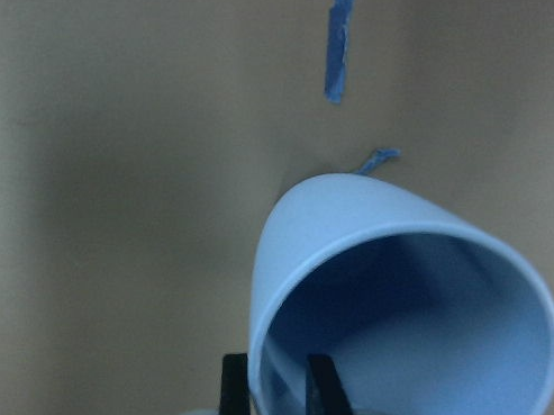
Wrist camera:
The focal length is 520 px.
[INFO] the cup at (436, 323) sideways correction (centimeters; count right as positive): 5.8
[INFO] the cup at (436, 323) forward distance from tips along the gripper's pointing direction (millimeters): 26
